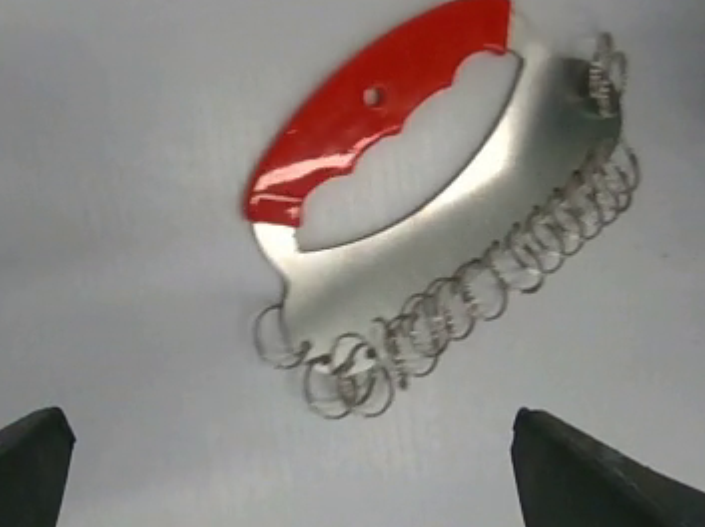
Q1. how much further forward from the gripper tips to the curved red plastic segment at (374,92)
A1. Around 5.9 in to go.

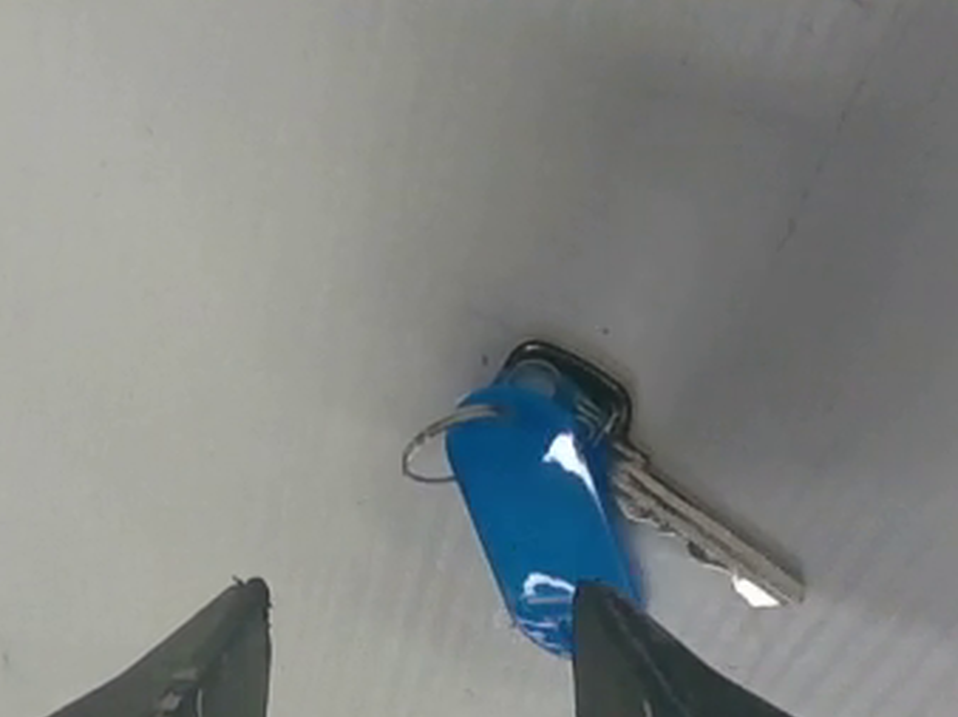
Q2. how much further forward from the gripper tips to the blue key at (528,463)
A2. Around 0.7 in to go.

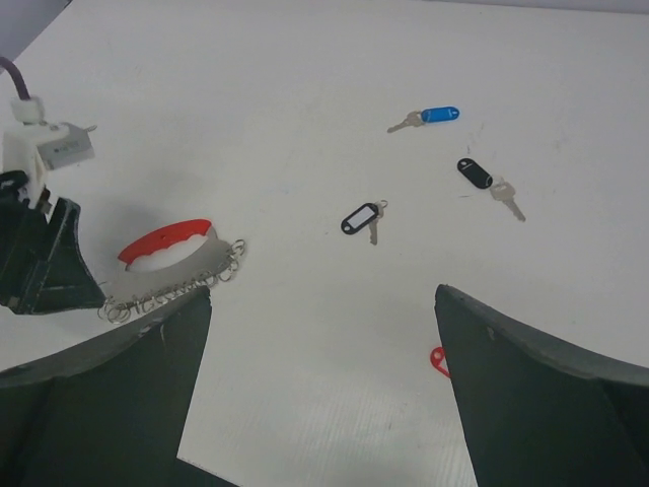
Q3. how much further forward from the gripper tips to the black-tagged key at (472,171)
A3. Around 10.8 in to go.

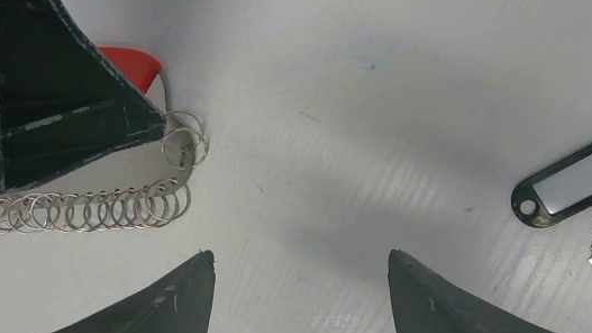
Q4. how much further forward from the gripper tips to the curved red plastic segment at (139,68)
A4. Around 5.1 in to go.

